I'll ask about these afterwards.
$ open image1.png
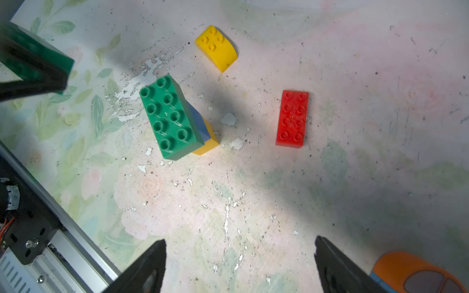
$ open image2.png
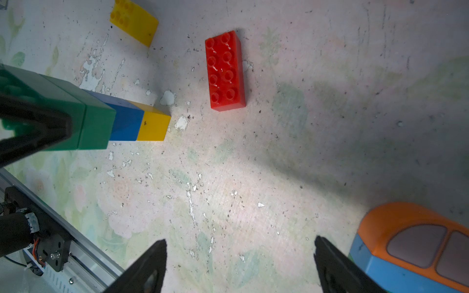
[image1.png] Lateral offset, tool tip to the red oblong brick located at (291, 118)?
6.6 cm right to line up with the red oblong brick located at (291, 118).
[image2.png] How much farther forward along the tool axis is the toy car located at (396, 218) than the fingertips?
Estimated 2.4 cm.
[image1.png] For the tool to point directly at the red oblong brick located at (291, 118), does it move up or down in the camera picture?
It has to go up to point at the red oblong brick located at (291, 118).
